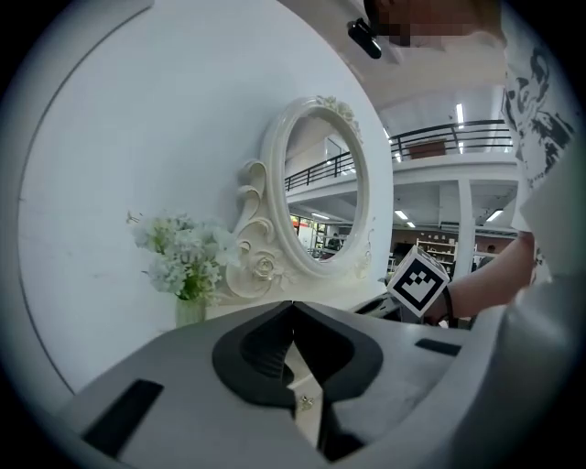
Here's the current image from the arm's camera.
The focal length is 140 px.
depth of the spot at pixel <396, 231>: 217.9 inches.
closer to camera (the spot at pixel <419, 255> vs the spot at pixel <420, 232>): The spot at pixel <419, 255>.
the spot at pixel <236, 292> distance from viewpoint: 11.0 inches.
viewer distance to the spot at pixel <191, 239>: 5.7 inches.
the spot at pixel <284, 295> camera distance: 14.3 inches.
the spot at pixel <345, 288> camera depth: 21.2 inches.
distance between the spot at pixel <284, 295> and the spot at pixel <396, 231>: 279.1 inches.
